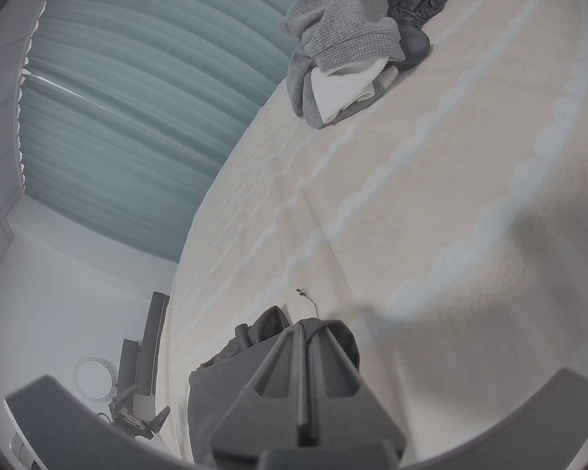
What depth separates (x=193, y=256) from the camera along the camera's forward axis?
66.5cm

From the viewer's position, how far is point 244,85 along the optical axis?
105.5cm

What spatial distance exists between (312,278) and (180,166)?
67.72 inches

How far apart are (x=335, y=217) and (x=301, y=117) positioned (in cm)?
24.2

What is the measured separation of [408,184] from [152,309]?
2627 mm

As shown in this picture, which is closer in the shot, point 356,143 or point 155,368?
point 356,143

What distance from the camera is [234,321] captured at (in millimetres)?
219

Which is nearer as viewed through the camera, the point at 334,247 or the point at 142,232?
the point at 334,247

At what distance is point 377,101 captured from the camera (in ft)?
0.501

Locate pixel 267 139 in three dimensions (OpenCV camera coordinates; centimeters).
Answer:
(-6.7, -23.7, 43.0)

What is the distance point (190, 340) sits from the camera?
1.167ft

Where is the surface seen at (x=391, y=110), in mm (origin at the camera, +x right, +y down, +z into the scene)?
(86, -111, 134)

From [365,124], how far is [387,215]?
105 mm

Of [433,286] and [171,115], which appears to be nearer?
[433,286]

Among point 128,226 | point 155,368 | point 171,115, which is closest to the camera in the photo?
point 171,115

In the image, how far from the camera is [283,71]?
3.345ft

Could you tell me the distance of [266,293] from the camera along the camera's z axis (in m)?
0.185

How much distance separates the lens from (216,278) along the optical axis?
13.11 inches

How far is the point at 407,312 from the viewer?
0.263 ft

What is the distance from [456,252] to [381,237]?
0.044 metres

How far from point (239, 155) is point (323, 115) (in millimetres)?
642

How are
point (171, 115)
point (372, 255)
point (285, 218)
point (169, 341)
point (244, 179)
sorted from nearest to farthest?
point (372, 255) → point (285, 218) → point (244, 179) → point (169, 341) → point (171, 115)

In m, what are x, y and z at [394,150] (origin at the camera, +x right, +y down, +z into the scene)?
(0.074, -0.062, 0.119)
